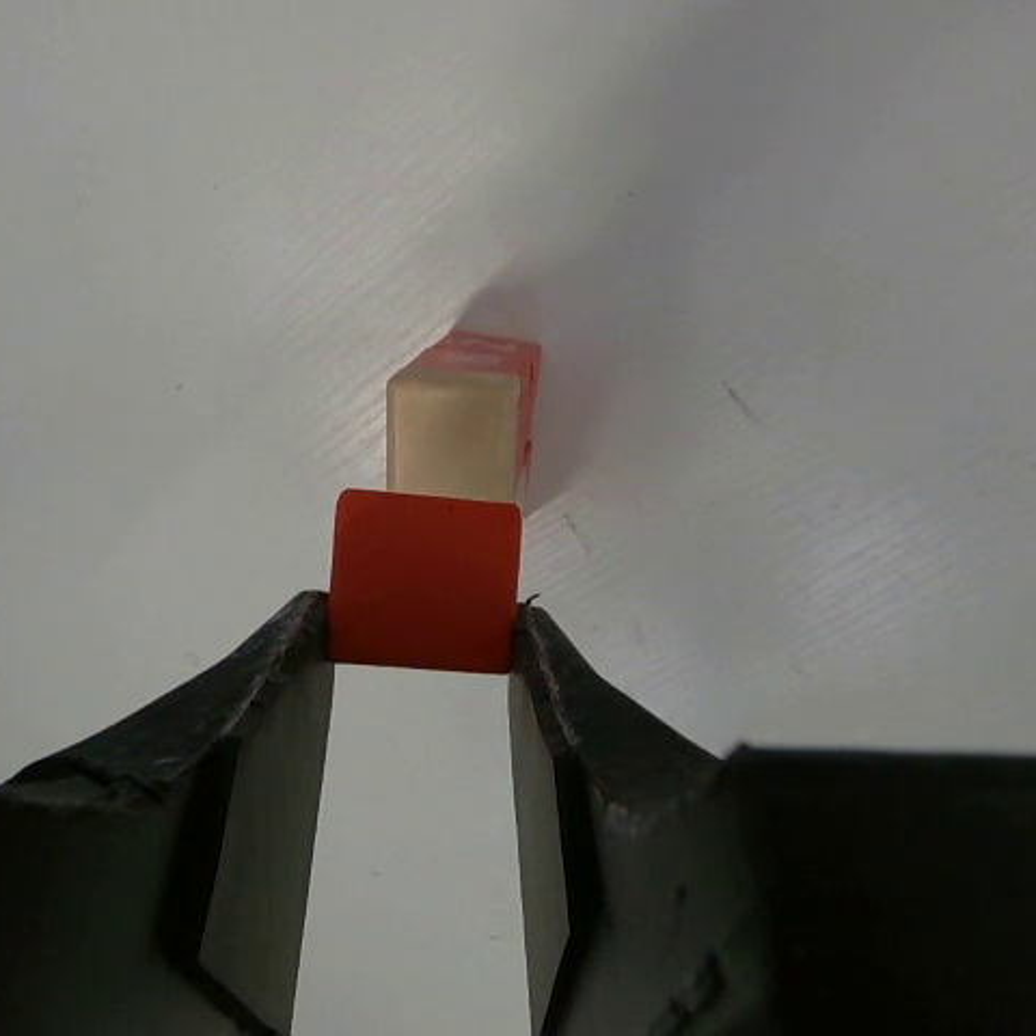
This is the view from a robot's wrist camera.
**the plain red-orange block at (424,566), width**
29 millimetres.

